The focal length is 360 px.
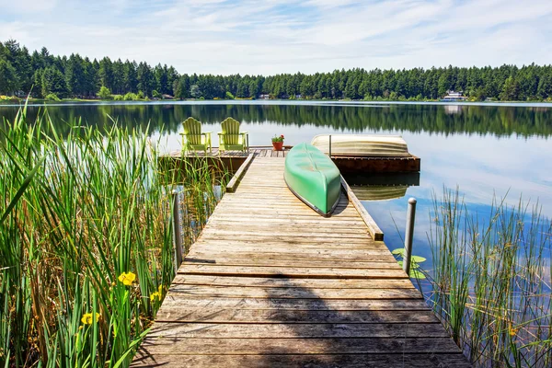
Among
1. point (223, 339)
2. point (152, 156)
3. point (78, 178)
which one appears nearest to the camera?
point (223, 339)

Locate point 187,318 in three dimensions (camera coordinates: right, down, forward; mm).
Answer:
(-610, 926, 2471)

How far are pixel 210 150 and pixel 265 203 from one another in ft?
19.1

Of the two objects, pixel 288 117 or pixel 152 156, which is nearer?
pixel 152 156

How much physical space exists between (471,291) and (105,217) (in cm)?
419

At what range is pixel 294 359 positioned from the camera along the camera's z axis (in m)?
2.09

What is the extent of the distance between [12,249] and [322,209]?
12.3 ft

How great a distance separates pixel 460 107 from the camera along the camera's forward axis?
64.8 metres

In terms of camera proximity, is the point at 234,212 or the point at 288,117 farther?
the point at 288,117

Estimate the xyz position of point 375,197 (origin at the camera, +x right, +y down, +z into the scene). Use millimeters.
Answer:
(2820, 377, 10156)

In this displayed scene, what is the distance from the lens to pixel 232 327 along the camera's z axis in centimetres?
239

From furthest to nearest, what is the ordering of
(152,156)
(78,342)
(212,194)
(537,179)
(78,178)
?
(537,179) > (212,194) > (152,156) > (78,178) > (78,342)

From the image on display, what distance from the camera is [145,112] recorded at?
138 ft

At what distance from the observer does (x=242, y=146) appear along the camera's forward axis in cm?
1129

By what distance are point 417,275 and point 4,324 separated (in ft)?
13.2

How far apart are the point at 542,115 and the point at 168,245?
48.0m

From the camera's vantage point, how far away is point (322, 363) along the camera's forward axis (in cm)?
206

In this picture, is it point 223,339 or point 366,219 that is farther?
point 366,219

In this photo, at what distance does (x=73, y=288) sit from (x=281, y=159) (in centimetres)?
820

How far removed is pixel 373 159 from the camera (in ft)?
38.0

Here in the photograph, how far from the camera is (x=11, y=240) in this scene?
2035mm

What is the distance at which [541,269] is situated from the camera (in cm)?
419

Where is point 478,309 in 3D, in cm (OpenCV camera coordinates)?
(178, 110, 315)
